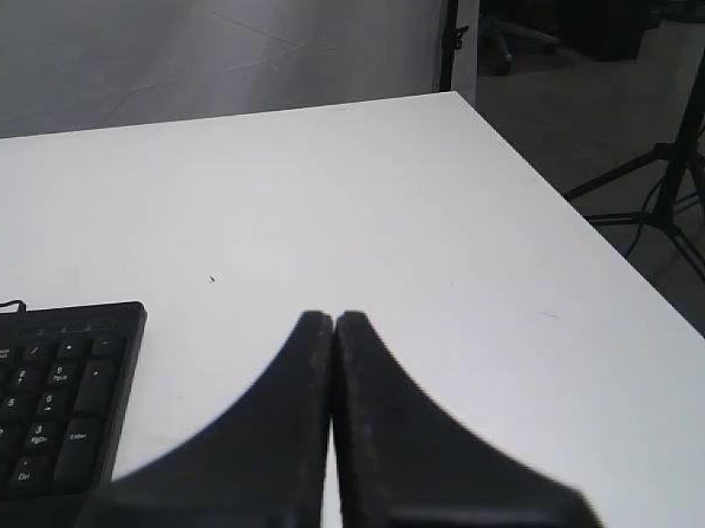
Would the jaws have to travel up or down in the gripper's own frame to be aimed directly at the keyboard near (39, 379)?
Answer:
down
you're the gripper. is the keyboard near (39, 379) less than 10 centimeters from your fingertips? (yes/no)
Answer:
no
